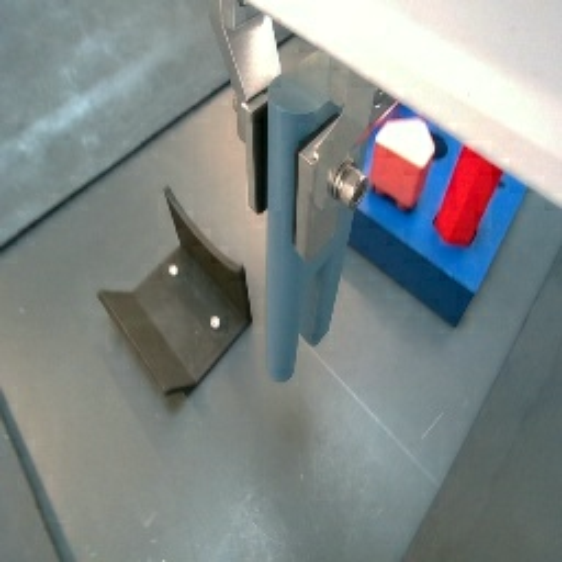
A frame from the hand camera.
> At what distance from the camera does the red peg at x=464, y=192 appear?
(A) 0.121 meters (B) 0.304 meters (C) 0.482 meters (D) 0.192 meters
(B) 0.304 meters
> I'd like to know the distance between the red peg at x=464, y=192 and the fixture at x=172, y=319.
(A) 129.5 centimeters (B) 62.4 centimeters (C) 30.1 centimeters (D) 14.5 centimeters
(C) 30.1 centimeters
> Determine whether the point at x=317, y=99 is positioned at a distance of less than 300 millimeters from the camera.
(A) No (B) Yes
(B) Yes
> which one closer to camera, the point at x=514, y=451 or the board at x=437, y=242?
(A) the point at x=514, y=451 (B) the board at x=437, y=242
(A) the point at x=514, y=451
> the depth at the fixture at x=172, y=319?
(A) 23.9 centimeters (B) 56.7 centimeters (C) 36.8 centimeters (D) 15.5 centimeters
(C) 36.8 centimeters
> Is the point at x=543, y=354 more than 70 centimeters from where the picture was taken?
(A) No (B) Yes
(A) No
